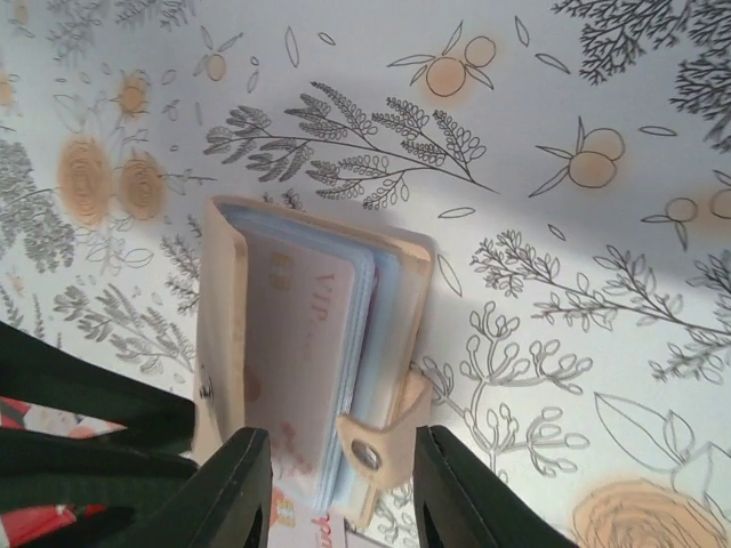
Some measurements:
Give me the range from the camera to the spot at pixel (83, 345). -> 9.7 in.
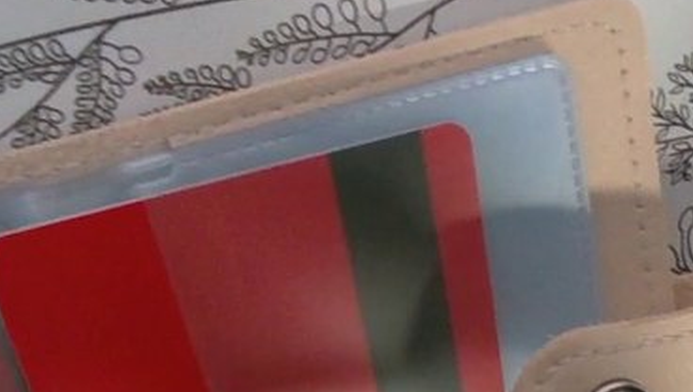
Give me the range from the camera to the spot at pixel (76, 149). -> 3.5 in.
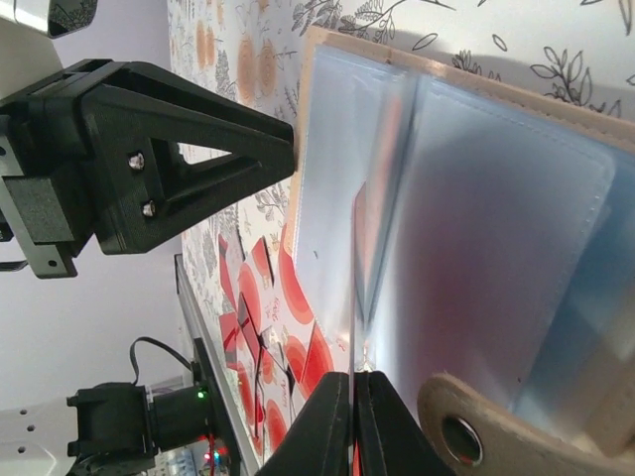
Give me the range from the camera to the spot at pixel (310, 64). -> 6.6 in.
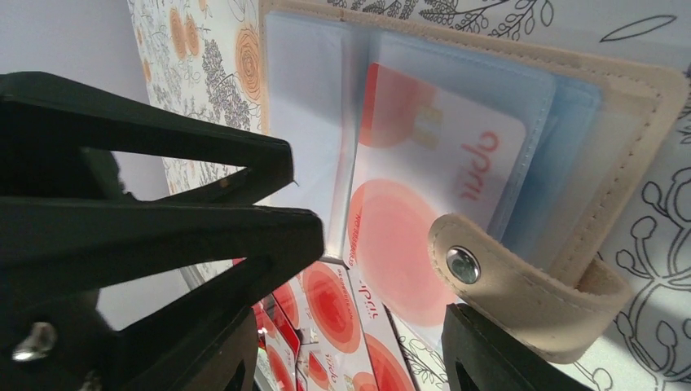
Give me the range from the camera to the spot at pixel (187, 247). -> 2.9 in.
